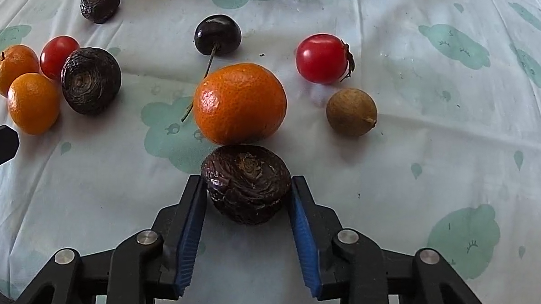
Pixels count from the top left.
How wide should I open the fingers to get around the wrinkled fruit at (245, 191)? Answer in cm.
3.7 centimetres
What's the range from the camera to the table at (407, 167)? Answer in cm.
12.9 centimetres
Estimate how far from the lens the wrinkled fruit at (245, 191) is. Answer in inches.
4.2 inches
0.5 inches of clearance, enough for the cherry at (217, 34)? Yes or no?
no
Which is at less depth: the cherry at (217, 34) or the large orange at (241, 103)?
the large orange
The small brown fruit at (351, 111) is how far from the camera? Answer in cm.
12.7 centimetres
